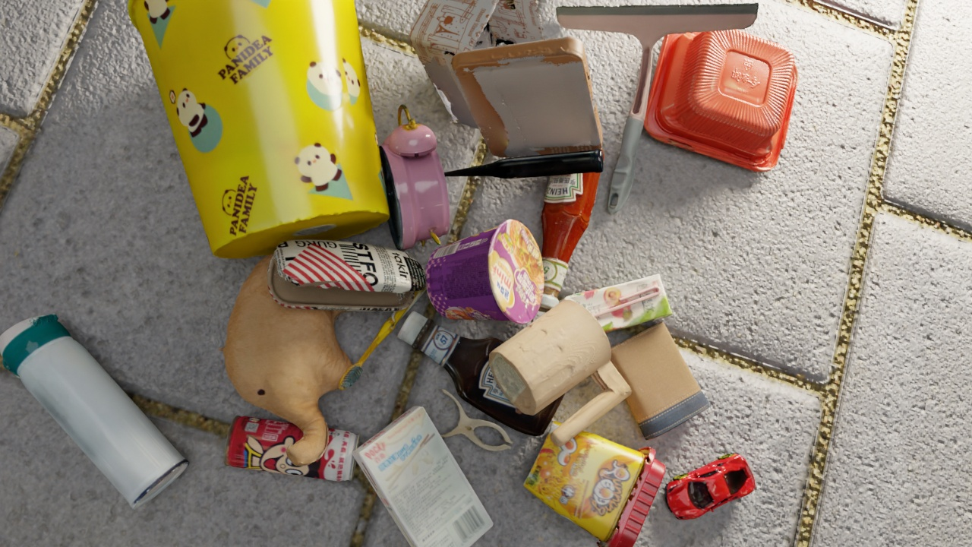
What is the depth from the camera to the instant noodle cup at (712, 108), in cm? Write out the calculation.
Edge pixels: (653, 75), (790, 112)
Actual span across the line of sight: about 17.6 cm
Span in pixels = sqrt((790 - 653)^2 + (112 - 75)^2) = 142 px
Focal length: about 700 px
Distance from the camera = focal length * actual span / span in pixels = 700 * 17.6 / 142 = 86.8 cm
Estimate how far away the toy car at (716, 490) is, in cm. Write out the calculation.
Edge pixels: (667, 505), (750, 469)
Actual span across the line of sight: about 10.4 cm
Span in pixels = sqrt((750 - 667)^2 + (505 - 469)^2) = 90 px
Distance from the camera = focal length * actual span / span in pixels = 700 * 10.4 / 90 = 80.9 cm
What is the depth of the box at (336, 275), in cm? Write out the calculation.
Edge pixels: (267, 272), (424, 279)
Actual span across the line of sight: about 16.4 cm
Span in pixels = sqrt((424 - 267)^2 + (279 - 272)^2) = 157 px
Distance from the camera = focal length * actual span / span in pixels = 700 * 16.4 / 157 = 73.1 cm
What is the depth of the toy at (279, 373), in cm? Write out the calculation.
Edge pixels: (267, 257), (307, 464)
Actual span across the line of sight: about 22.3 cm
Span in pixels = sqrt((307 - 267)^2 + (464 - 257)^2) = 211 px
Distance from the camera = focal length * actual span / span in pixels = 700 * 22.3 / 211 = 74.0 cm
